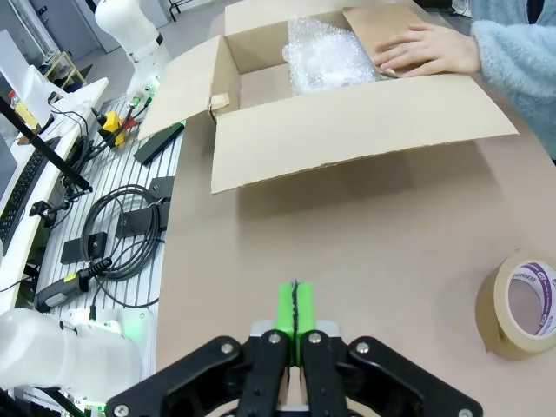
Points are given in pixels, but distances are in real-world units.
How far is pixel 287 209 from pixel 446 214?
0.20 metres

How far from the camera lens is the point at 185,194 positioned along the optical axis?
0.46 metres

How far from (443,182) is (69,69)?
12.084 ft

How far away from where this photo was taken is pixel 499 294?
23.5 centimetres

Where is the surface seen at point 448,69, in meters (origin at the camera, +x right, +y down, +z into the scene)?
(0.221, -0.192, 0.330)

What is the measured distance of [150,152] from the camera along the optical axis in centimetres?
74.5

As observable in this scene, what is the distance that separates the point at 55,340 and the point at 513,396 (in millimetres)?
557

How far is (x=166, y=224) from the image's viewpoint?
0.61m

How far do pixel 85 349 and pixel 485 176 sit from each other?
0.62 m

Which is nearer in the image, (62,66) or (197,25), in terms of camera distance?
(62,66)

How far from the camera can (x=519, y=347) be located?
20.5 centimetres

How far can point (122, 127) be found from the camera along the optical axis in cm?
78.7

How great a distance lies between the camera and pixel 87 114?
89.8cm

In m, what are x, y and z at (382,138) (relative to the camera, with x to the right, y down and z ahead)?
(0.102, -0.077, 0.289)

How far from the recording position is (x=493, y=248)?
1.005 ft

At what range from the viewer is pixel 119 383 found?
16.15 inches

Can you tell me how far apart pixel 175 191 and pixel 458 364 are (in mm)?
448

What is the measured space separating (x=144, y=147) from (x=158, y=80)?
220 millimetres

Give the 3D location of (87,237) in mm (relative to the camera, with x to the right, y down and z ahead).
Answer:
(-452, 51, 634)

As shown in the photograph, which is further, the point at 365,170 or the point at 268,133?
the point at 365,170

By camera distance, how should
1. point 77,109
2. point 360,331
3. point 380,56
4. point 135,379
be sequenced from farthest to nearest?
point 77,109
point 135,379
point 380,56
point 360,331

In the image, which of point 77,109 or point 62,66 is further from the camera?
point 62,66

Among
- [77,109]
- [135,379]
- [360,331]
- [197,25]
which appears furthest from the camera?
[197,25]
